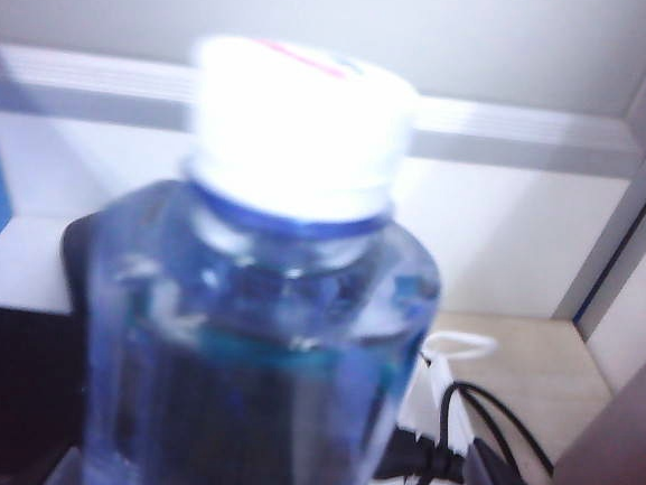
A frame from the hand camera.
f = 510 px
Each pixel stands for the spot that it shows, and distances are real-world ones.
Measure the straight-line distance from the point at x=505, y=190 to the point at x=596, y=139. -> 60 mm
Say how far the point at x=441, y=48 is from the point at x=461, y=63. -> 16 mm
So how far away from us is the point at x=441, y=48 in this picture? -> 294 mm
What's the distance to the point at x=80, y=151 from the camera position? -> 305 mm
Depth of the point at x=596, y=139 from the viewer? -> 312 mm
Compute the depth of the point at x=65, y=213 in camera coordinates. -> 327 mm
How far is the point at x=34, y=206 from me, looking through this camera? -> 323 mm
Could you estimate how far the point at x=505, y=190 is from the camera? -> 325 mm
